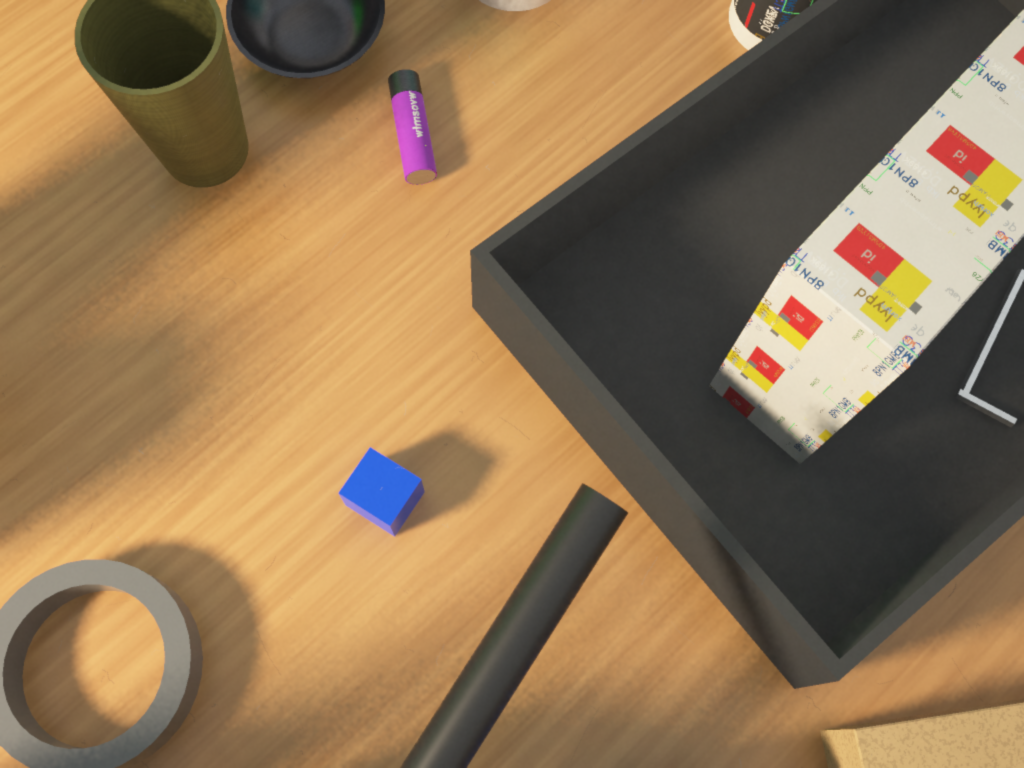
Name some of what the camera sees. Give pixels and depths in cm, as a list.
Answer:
- cup (161, 56): 59.9 cm

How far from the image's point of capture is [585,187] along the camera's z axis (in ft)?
1.856

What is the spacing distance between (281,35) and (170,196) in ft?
0.389

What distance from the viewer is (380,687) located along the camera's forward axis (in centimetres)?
55.7

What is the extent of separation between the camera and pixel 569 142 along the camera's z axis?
0.651 m

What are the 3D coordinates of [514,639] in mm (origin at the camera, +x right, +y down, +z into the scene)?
(1, 99, 434)

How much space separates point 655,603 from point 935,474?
164 mm

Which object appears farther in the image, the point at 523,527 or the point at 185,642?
the point at 523,527

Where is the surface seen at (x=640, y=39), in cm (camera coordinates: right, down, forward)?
(7.7, -20.6, 67.3)

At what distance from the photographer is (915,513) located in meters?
0.586

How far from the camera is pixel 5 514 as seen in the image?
0.579 metres

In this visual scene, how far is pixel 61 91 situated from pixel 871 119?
472mm

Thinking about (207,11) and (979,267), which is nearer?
(979,267)

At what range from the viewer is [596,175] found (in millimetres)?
562

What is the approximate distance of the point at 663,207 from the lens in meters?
0.636

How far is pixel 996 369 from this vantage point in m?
0.611

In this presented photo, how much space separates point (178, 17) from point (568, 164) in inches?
8.82

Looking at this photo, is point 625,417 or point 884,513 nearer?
point 625,417
